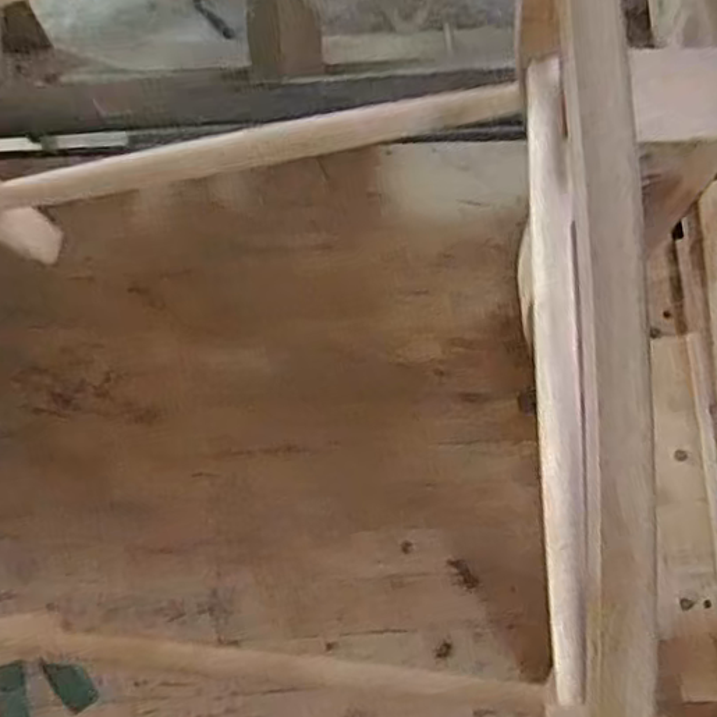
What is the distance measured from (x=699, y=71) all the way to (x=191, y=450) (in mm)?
634

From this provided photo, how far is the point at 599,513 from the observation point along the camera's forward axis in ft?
1.001

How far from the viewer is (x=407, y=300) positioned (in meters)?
0.959

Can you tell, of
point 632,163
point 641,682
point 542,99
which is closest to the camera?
point 641,682

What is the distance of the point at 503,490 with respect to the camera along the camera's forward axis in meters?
0.884

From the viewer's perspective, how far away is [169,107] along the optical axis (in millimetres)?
1029

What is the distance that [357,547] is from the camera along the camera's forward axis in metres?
0.870

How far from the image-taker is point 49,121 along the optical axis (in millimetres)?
1027

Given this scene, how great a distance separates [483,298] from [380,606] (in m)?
0.370

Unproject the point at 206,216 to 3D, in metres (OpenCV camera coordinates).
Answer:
(-0.176, -0.162, 0.994)

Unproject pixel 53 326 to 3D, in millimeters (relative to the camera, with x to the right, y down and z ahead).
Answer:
(-343, -32, 958)

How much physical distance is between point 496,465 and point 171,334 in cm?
39.8

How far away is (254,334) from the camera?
958 mm

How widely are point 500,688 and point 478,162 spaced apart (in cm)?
65.0

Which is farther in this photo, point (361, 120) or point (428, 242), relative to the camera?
point (428, 242)

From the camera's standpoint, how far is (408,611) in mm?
851

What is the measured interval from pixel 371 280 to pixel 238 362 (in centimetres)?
18.1

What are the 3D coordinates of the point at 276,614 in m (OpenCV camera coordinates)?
(-0.087, 0.273, 0.847)

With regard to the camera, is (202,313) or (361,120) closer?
(361,120)

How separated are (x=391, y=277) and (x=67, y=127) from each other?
43.3 centimetres

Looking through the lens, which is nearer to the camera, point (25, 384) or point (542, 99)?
point (542, 99)

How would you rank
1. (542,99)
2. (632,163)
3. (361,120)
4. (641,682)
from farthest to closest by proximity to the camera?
(361,120) → (542,99) → (632,163) → (641,682)

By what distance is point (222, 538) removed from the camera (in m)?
0.877
